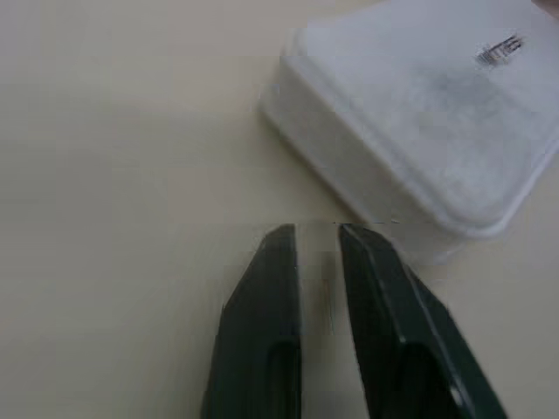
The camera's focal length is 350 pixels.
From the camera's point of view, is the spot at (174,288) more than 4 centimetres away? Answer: yep
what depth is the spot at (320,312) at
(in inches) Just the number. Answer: 3.7
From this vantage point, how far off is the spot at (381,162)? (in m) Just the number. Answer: 0.093
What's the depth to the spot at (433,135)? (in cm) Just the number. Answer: 9.7
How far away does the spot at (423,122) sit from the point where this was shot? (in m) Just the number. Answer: 0.098
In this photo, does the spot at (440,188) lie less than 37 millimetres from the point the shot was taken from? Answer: nope
